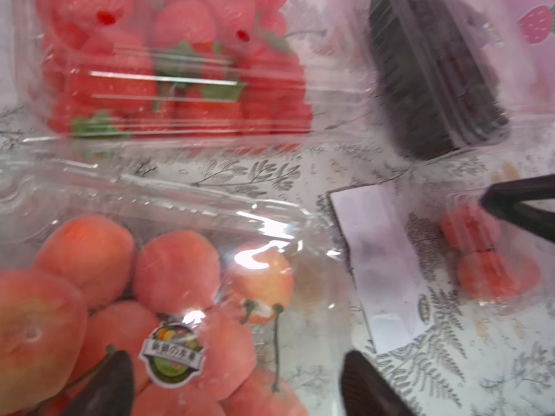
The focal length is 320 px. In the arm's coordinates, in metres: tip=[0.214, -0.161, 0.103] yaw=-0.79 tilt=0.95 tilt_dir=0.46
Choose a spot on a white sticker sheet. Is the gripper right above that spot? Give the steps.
White sticker sheet: pixel (377, 261)
Going straight down, the gripper lands at: (199, 353)
Error right in the picture ≈ 0.156 m
Error up in the picture ≈ 0.055 m
Picture right, in the arm's axes = (cos(yaw), sin(yaw)) = (cos(-0.79), sin(-0.79)) = (0.704, -0.710)
Picture up, in the arm's axes = (-sin(yaw), cos(yaw)) = (0.710, 0.704)
Move = error right × picture right + error up × picture up = 0.156 × (0.704, -0.710) + 0.055 × (0.710, 0.704) = (0.149, -0.072) m
Goal = tip + move = (0.214, -0.161) + (0.149, -0.072) = (0.363, -0.233) m
Length of the move = √(0.149² + (-0.072)²) = 0.165 m
Lined up (within 0.02 m)? 0.165 ≥ 0.02, so no
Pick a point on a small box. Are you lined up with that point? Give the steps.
Small box: pixel (490, 276)
Going straight down, the gripper lands at: (199, 353)
Error right in the picture ≈ 0.252 m
Error up in the picture ≈ 0.046 m
Picture right, in the arm's axes = (cos(yaw), sin(yaw)) = (cos(-0.79), sin(-0.79)) = (0.704, -0.710)
Picture up, in the arm's axes = (-sin(yaw), cos(yaw)) = (0.710, 0.704)
Move = error right × picture right + error up × picture up = 0.252 × (0.704, -0.710) + 0.046 × (0.710, 0.704) = (0.210, -0.147) m
Goal = tip + move = (0.214, -0.161) + (0.210, -0.147) = (0.424, -0.308) m
Length of the move = √(0.210² + (-0.147)²) = 0.256 m
Lined up (within 0.02 m)? 0.256 ≥ 0.02, so no
